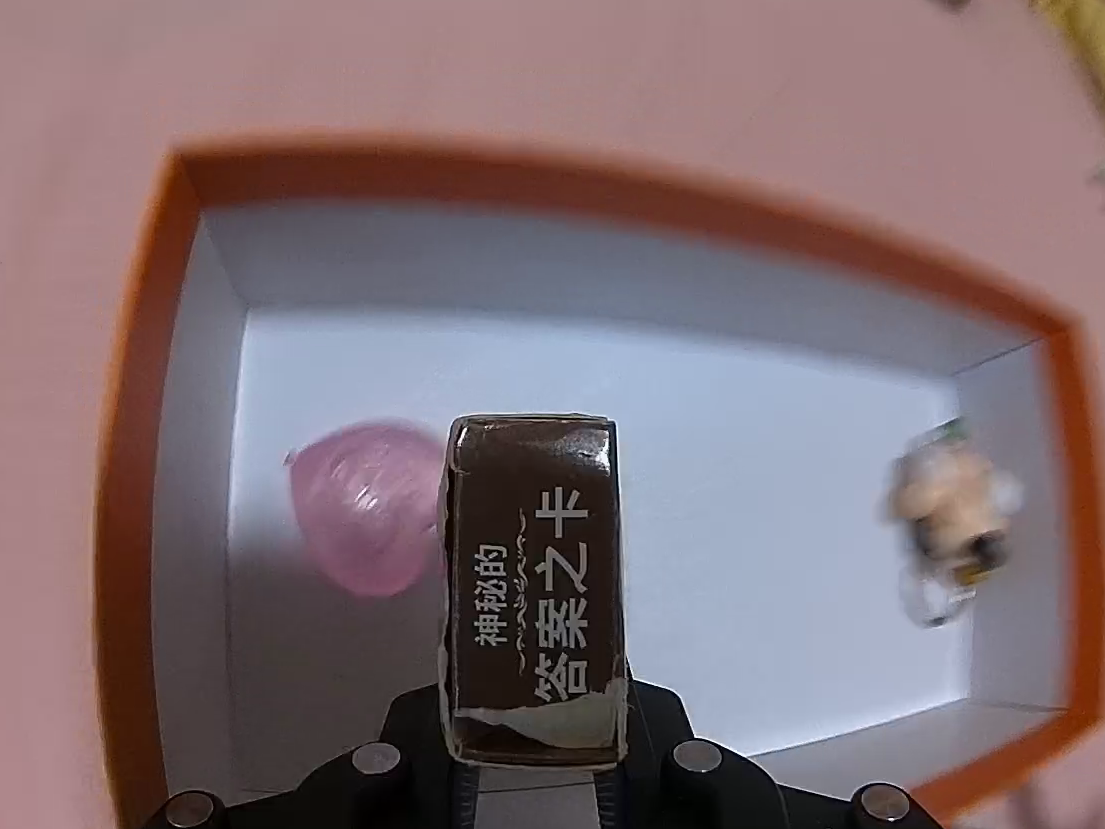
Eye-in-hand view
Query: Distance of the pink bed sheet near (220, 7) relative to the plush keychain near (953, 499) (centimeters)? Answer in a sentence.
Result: Taking depth into account, the plush keychain near (953, 499) and the pink bed sheet near (220, 7) are 28.9 cm apart.
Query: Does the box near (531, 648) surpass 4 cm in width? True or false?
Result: False
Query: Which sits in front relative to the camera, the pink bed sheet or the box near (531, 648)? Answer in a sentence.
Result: From the camera's viewpoint, the closer of the pink bed sheet and the box near (531, 648) is the box.
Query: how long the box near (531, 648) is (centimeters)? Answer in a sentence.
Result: A ruler laid along the box near (531, 648) would read about 4.3 cm.
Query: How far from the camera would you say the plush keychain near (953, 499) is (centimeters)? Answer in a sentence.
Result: The camera sees the plush keychain near (953, 499) at a depth of 15.5 cm.
